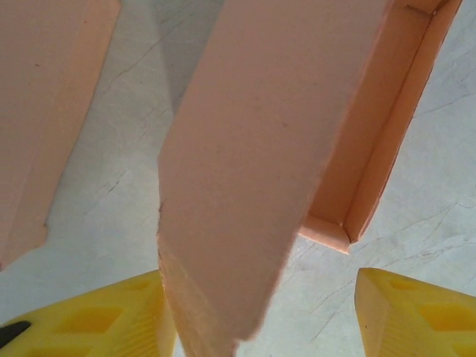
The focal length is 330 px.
Query: What move in the gripper's own frame would carry the fingertips to the box at <59, 1>? I need it in inches.
Result: 3.6 inches left / 2.8 inches up / 3.7 inches forward.
